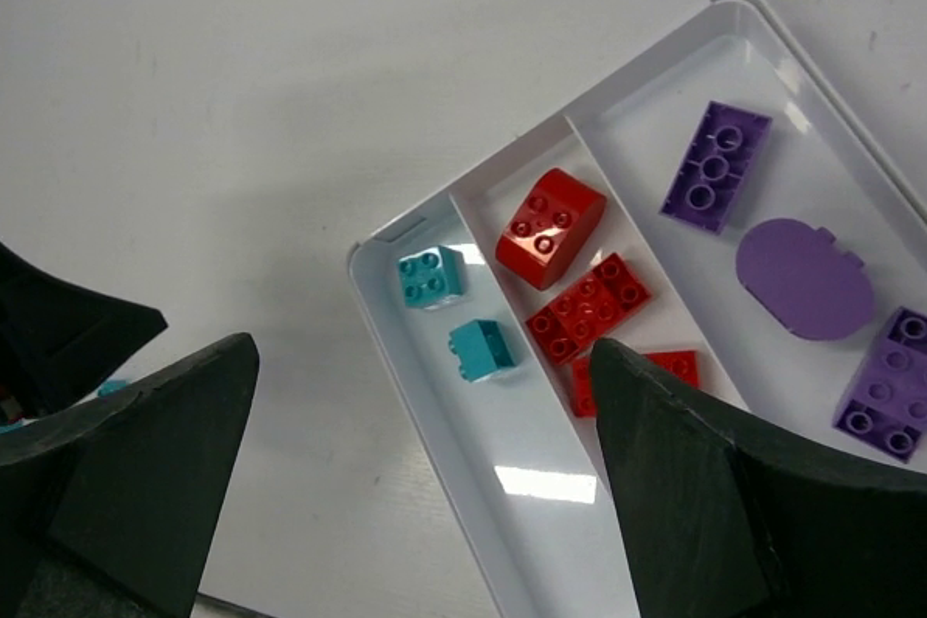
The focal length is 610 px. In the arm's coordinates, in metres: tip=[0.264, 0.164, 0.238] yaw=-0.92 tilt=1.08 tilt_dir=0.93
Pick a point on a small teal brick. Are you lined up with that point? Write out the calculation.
Small teal brick: at (477, 340)
Spot straight below the gripper: (617, 355)
Offset right in the image ~ -0.070 m
Offset up in the image ~ 0.008 m
Image right, in the arm's axes = (cos(yaw), sin(yaw)) = (cos(-0.92), sin(-0.92)) = (0.606, -0.796)
Image up, in the arm's axes = (-sin(yaw), cos(yaw)) = (0.796, 0.606)
Move = offset right * image right + offset up * image up = -0.070 * (0.606, -0.796) + 0.008 * (0.796, 0.606) = (-0.036, 0.061) m
Target = tip + move = (0.264, 0.164) + (-0.036, 0.061) = (0.228, 0.225) m
Distance to move = sqrt((-0.036)**2 + 0.061**2) = 0.071 m
Lined up (within 0.02 m)? 0.071 >= 0.02, so no
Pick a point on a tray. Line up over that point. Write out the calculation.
Tray: at (517, 463)
Spot straight below the gripper: (617, 355)
Offset right in the image ~ -0.059 m
Offset up in the image ~ -0.063 m
Image right, in the arm's axes = (cos(yaw), sin(yaw)) = (cos(-0.92), sin(-0.92)) = (0.606, -0.796)
Image up, in the arm's axes = (-sin(yaw), cos(yaw)) = (0.796, 0.606)
Move = offset right * image right + offset up * image up = -0.059 * (0.606, -0.796) + (-0.063) * (0.796, 0.606) = (-0.086, 0.009) m
Target = tip + move = (0.264, 0.164) + (-0.086, 0.009) = (0.178, 0.173) m
Distance to move = sqrt((-0.086)**2 + 0.009**2) = 0.086 m
Lined up already (within 0.02 m)? 0.086 >= 0.02, so no
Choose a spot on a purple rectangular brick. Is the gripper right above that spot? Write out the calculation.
Purple rectangular brick: at (732, 134)
Spot straight below the gripper: (617, 355)
Offset right in the image ~ 0.066 m
Offset up in the image ~ 0.111 m
Image right, in the arm's axes = (cos(yaw), sin(yaw)) = (cos(-0.92), sin(-0.92)) = (0.606, -0.796)
Image up, in the arm's axes = (-sin(yaw), cos(yaw)) = (0.796, 0.606)
Move = offset right * image right + offset up * image up = 0.066 * (0.606, -0.796) + 0.111 * (0.796, 0.606) = (0.128, 0.015) m
Target = tip + move = (0.264, 0.164) + (0.128, 0.015) = (0.392, 0.179) m
Distance to move = sqrt(0.128**2 + 0.015**2) = 0.129 m
Lined up (within 0.02 m)? 0.129 >= 0.02, so no
